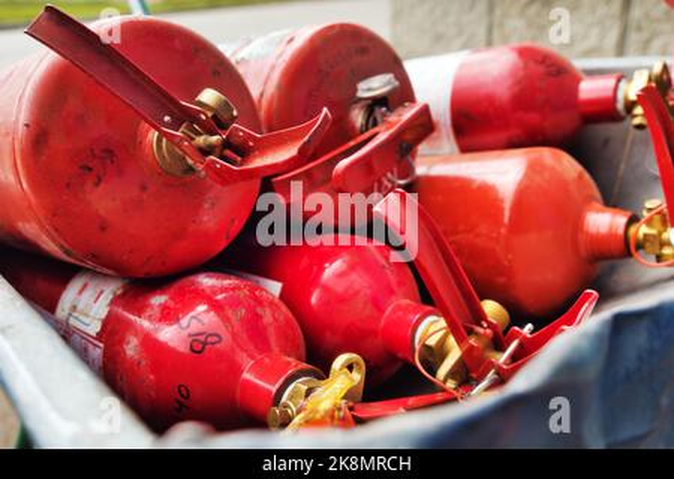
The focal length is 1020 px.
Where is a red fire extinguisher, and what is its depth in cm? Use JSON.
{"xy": [394, 307], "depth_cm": 80.2}
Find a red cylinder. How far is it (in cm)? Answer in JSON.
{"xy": [523, 223], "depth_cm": 85.7}
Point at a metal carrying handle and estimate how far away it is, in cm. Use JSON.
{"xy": [175, 111], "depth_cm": 69.9}
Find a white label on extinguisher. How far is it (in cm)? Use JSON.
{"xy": [436, 96], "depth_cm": 100.9}
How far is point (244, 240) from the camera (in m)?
0.880
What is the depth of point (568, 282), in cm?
87.7
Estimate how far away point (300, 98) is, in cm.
84.1
